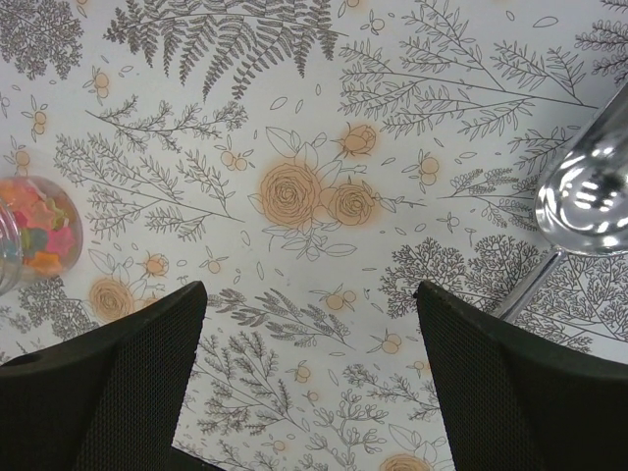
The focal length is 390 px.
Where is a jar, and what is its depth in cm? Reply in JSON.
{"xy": [40, 223], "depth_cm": 26.1}
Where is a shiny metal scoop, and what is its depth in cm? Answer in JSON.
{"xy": [581, 203], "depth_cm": 19.7}
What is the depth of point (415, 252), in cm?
24.1
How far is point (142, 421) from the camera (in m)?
0.096
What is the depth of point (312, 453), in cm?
29.1
